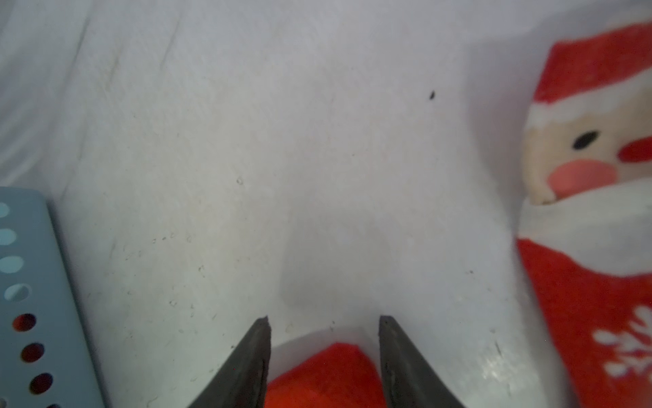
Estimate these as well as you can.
> For pointing straight at the snowflake sock seen at (585, 228), is the needed shift up or down in the camera frame?
up
> Horizontal alignment with the snowflake sock seen at (585, 228) requires moving which way, left or right?
right
> what is distance of the snowflake sock seen at (585, 228) to the camera
7.6 cm
